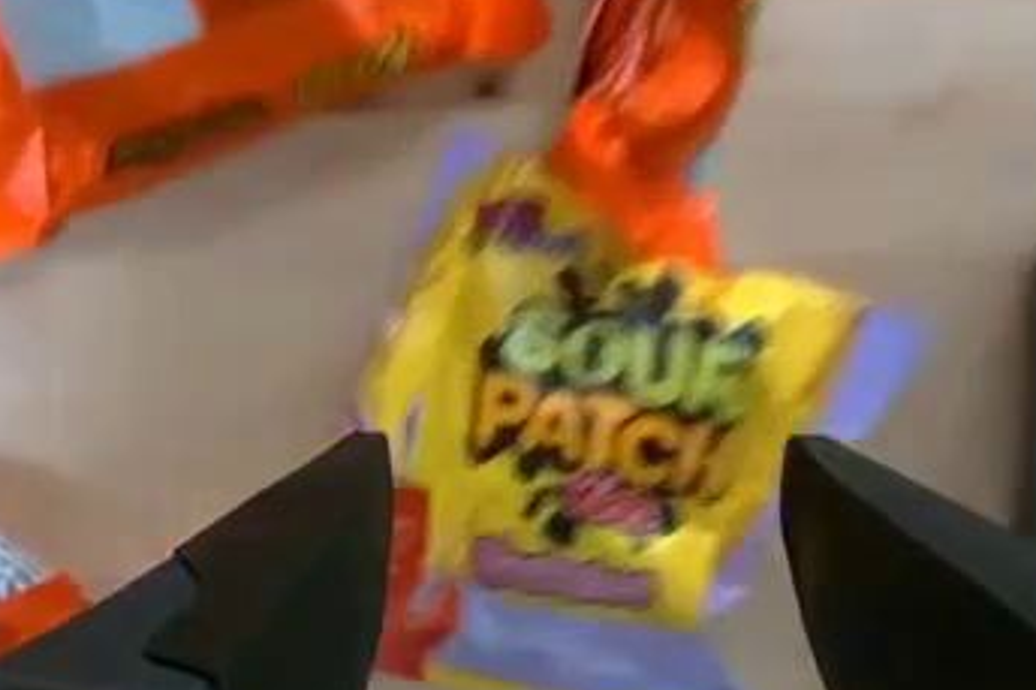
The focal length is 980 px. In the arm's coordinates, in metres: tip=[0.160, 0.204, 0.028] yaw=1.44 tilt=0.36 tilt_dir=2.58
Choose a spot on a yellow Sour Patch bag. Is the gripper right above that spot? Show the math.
Yellow Sour Patch bag: at (594, 387)
Where the gripper would land: (557, 452)
Gap right in the image ≈ 0.005 m
Gap up in the image ≈ 0.009 m
Image right, in the arm's axes = (cos(yaw), sin(yaw)) = (cos(1.44), sin(1.44)) = (0.130, 0.991)
Image up, in the arm's axes = (-sin(yaw), cos(yaw)) = (-0.991, 0.130)
Move = gap right × image right + gap up × image up = 0.005 × (0.130, 0.991) + 0.009 × (-0.991, 0.130) = (-0.008, 0.006) m
Target = tip + move = (0.160, 0.204) + (-0.008, 0.006) = (0.152, 0.210) m
Distance to move = √((-0.008)² + 0.006²) = 0.010 m
Lined up (within 0.02 m)? 0.010 < 0.02, so yes
